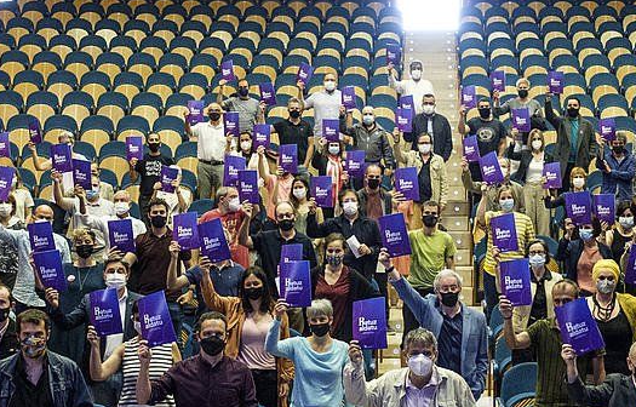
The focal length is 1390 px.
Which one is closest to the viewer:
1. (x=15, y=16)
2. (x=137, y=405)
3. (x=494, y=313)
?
(x=137, y=405)

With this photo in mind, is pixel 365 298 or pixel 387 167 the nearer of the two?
pixel 365 298

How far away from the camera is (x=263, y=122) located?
1179cm

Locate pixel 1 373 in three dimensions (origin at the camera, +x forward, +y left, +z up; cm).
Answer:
(587, 129, -70)

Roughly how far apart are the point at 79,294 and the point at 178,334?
561mm

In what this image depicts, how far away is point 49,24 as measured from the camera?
1627cm

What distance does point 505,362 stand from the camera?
25.5ft

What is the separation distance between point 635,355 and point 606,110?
7027 millimetres

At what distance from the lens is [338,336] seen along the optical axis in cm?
747

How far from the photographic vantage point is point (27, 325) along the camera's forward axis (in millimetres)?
5808

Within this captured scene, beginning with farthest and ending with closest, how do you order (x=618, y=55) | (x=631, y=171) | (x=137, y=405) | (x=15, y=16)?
(x=15, y=16), (x=618, y=55), (x=631, y=171), (x=137, y=405)

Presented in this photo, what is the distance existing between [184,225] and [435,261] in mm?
1708

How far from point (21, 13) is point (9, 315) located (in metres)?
11.2

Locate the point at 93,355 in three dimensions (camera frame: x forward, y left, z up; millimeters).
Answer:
(6082, 957, -652)

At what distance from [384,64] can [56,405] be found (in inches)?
378

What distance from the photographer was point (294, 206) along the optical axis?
908 cm

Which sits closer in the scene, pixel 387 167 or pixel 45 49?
pixel 387 167

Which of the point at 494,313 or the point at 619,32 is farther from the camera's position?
the point at 619,32

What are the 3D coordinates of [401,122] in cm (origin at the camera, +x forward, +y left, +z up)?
(1121, -68, 65)

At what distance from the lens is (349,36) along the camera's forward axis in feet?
52.3

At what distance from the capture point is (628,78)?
1333cm

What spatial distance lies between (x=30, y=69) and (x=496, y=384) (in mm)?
7884

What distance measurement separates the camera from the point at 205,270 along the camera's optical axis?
288 inches
